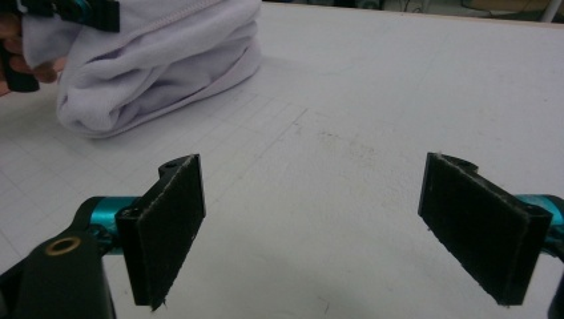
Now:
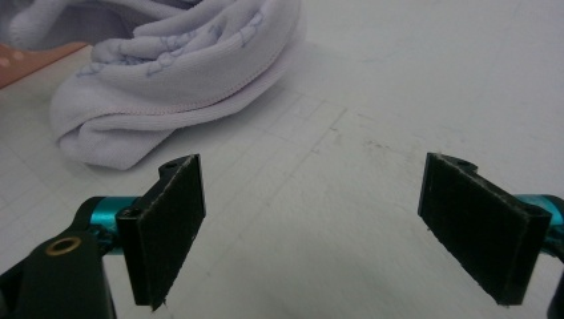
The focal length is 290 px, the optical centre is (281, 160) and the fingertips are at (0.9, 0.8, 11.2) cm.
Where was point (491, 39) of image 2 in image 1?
[425, 58]
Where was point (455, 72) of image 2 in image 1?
[395, 82]
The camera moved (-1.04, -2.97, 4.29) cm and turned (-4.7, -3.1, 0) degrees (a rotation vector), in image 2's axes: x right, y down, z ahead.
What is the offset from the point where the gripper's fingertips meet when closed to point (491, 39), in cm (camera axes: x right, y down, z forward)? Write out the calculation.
Same point in image 1: (425, 58)
Lens distortion: small
Corrected for the turn = (425, 58) rotated by (4.7, 3.1, 0) degrees = (450, 27)
Disparity in x = 450 - 491 = -41 px
Pixels from centre = 450 - 281 = 169 px
Depth = (focal length · move right - pixels from centre · move ahead) / disparity = (290 · (-1.04) - 169 · 4.29) / (-41) = (-301.6 - 725.01) / (-41) = -1026.61 / (-41) = 25.0 cm
Right of the camera ≈ 18.4 cm
Down from the camera ≈ -10.6 cm
Offset = (right, down, depth) - fingertips = (18.4, -10.6, 25.0) - (0.9, 0.8, 11.2) = (17.5, -11.4, 13.8) cm
Would closing now pinch that exact spot? no
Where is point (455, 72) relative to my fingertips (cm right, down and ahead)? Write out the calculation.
Same point in image 1: (395, 82)
Lens distortion: small
Corrected for the turn = (395, 82) rotated by (4.7, 3.1, 0) degrees = (417, 54)
Disparity in x = 417 - 455 = -38 px
Pixels from centre = 417 - 281 = 136 px
Depth = (focal length · move right - pixels from centre · move ahead) / disparity = (290 · (-1.04) - 136 · 4.29) / (-38) = (-301.6 - 583.44) / (-38) = -885.04 / (-38) = 23.3 cm
Right of the camera ≈ 14.2 cm
Down from the camera ≈ -7.1 cm
Offset = (right, down, depth) - fingertips = (14.2, -7.1, 23.3) - (0.9, 0.8, 11.2) = (13.3, -7.9, 12.1) cm
Would closing now pinch that exact spot? no
